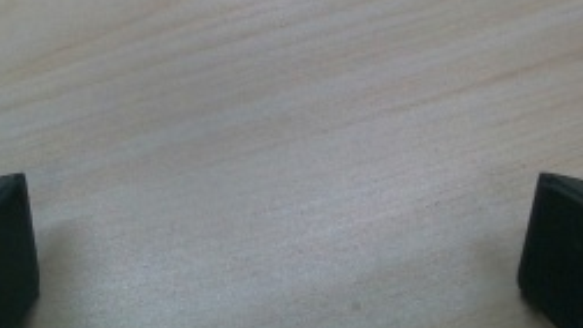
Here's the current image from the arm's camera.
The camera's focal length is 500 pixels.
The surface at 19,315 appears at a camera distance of 80 mm.
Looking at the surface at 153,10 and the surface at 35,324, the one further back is the surface at 153,10.
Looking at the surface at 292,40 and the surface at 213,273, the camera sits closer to the surface at 213,273.
